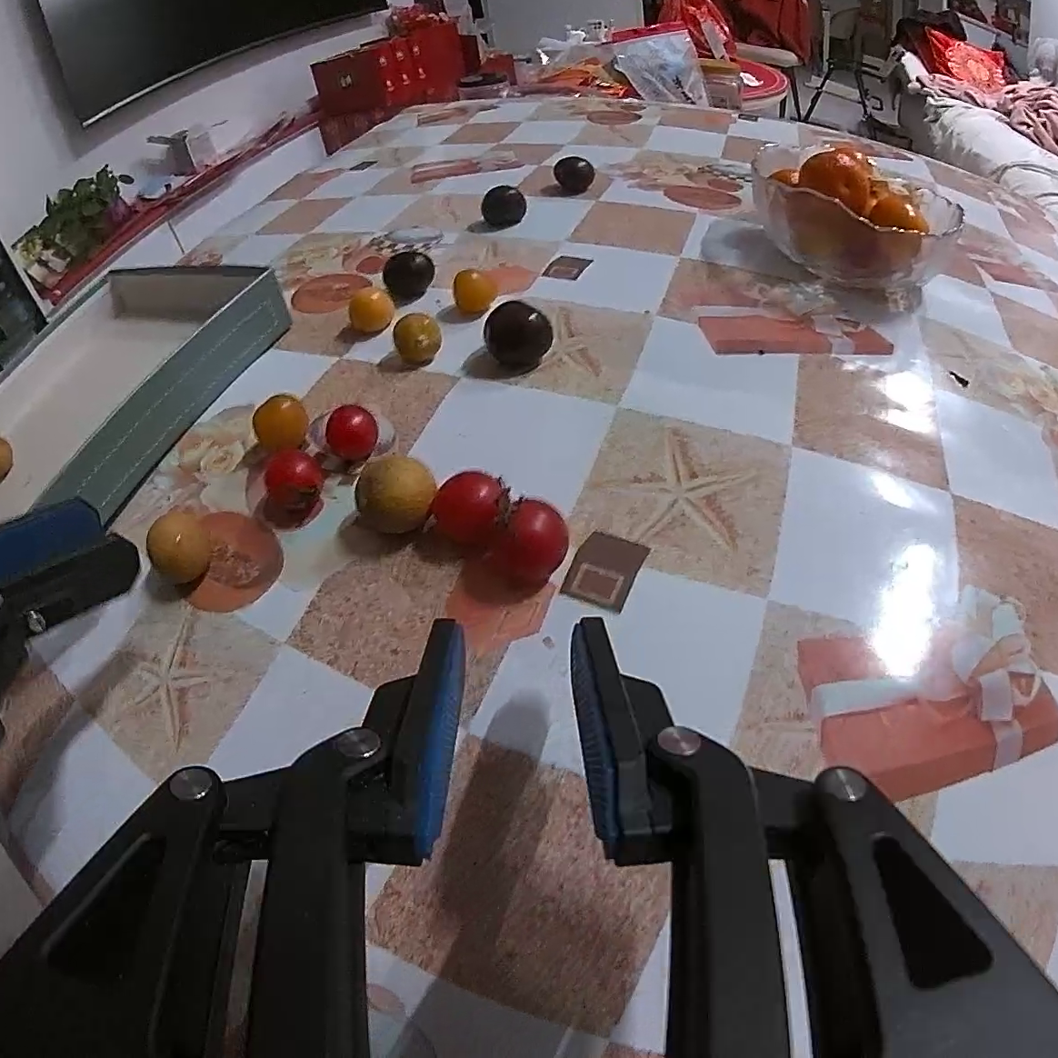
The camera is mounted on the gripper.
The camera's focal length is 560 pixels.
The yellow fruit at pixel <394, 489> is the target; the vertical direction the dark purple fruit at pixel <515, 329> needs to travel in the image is down.
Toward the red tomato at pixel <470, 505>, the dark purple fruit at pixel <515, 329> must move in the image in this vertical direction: down.
